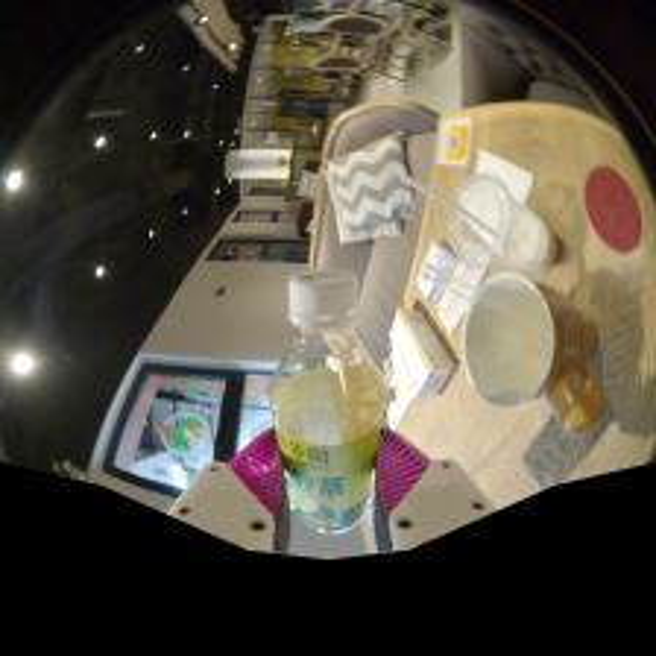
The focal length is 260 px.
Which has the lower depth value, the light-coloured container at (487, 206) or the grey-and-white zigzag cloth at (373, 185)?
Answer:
The light-coloured container.
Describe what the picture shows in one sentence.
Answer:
A gripper with magenta fingers holds a clear bottle in a café-like room, beside a pale wooden table with a mug and other items and a seat with a zigzag cushion.
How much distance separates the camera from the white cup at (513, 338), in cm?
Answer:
17.0 cm.
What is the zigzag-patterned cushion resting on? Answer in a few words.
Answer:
On the cushioned seat
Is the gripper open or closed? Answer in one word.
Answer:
Closed
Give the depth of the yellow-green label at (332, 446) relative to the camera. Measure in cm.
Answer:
9.9 cm.
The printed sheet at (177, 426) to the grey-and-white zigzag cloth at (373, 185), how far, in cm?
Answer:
195.2 cm.
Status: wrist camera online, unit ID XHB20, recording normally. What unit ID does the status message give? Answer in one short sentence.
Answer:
The unit ID is XHB20.
